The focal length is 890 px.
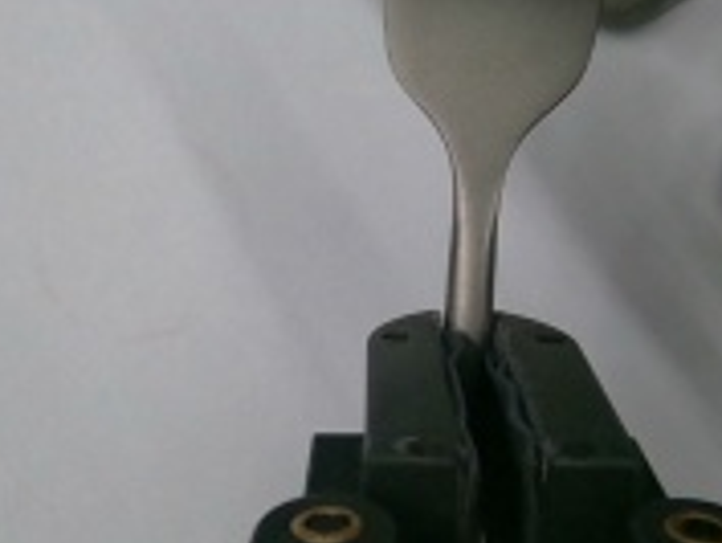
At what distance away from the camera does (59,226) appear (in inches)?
6.47

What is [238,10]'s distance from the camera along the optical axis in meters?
0.173

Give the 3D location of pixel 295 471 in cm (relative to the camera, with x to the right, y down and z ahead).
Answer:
(-1.1, 3.4, 15.1)

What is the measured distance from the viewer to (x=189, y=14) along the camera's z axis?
0.569 feet

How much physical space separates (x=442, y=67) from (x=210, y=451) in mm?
92

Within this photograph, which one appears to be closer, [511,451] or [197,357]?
[511,451]

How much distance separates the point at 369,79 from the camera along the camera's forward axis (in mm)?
168

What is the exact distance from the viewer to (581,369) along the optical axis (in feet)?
0.283

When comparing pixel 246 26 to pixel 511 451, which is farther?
pixel 246 26

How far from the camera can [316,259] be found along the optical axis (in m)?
0.160

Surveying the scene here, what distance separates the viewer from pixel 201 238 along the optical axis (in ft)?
0.532

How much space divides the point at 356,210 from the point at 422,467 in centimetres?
9.3

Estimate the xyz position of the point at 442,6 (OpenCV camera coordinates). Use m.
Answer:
(0.007, -0.024, 0.082)

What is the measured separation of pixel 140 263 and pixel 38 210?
0.073 ft

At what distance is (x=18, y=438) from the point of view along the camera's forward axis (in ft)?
0.509

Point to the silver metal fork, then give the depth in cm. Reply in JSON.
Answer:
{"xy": [503, 14], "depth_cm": 8.2}

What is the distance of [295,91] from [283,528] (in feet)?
0.373

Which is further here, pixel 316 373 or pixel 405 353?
pixel 316 373
